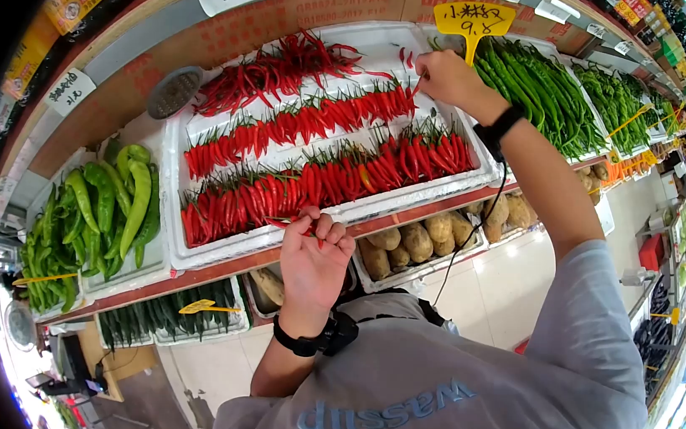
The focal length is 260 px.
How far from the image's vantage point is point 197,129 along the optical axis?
47.5 centimetres

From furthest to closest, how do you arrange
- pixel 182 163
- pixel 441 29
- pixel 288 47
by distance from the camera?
pixel 288 47, pixel 182 163, pixel 441 29

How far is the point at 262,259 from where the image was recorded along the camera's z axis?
1.445ft

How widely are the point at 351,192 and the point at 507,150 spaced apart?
0.24m

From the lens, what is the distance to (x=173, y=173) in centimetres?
39.7

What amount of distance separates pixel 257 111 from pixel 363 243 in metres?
0.47

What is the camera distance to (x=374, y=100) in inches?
18.24

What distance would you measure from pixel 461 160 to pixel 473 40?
22.3 cm

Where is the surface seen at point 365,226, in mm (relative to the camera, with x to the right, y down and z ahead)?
(39, 22, 450)

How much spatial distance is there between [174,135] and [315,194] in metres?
0.32

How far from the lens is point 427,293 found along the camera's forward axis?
112.4 cm

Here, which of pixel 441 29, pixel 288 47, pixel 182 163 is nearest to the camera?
pixel 441 29

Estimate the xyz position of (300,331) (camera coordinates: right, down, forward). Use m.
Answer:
(-0.055, 0.145, 0.295)

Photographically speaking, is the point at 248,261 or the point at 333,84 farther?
the point at 333,84

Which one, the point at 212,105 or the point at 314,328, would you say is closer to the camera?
the point at 314,328

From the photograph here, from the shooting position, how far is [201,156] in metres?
0.43

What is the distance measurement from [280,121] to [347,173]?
17.2cm

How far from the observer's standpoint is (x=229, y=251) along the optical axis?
358 mm

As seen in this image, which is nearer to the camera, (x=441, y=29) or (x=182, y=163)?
(x=441, y=29)

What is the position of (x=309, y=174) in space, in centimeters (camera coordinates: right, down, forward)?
(-5.4, -6.3, 40.6)

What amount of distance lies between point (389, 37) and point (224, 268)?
625mm

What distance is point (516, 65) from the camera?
432 millimetres

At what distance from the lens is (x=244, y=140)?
1.479 feet
